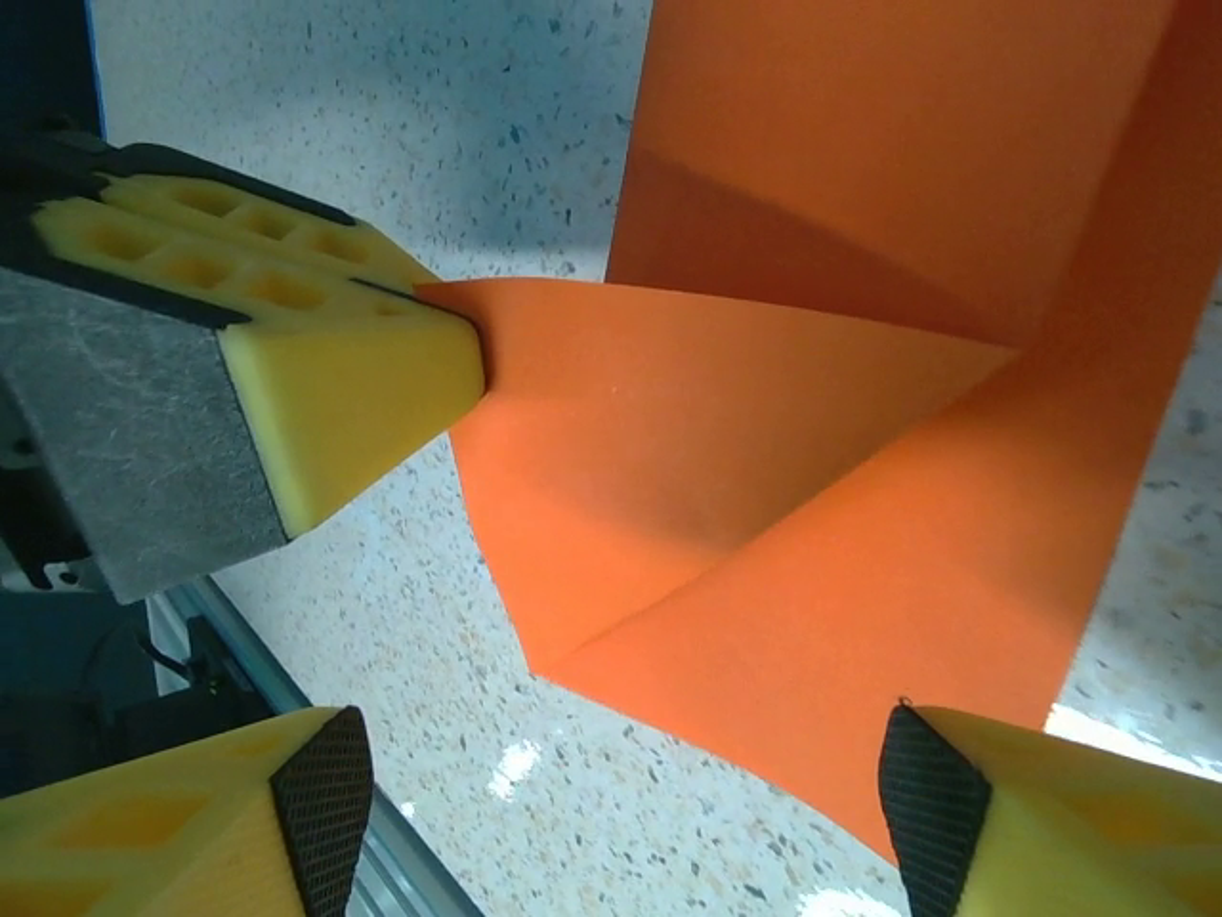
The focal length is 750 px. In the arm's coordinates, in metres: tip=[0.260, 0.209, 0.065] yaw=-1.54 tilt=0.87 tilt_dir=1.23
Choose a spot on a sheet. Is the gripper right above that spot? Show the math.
Sheet: pixel (860, 537)
Where the gripper would land: (867, 621)
Error right in the image ~ -0.002 m
Error up in the image ~ 0.015 m
Image right, in the arm's axes = (cos(yaw), sin(yaw)) = (cos(-1.54), sin(-1.54)) = (0.031, -1.000)
Image up, in the arm's axes = (-sin(yaw), cos(yaw)) = (1.000, 0.031)
Move = error right * image right + error up * image up = -0.002 * (0.031, -1.000) + 0.015 * (1.000, 0.031) = (0.015, 0.002) m
Target = tip + move = (0.260, 0.209) + (0.015, 0.002) = (0.275, 0.211) m
Distance to move = sqrt(0.015**2 + 0.002**2) = 0.015 m
Lined up (within 0.02 m)? 0.015 < 0.02, so yes
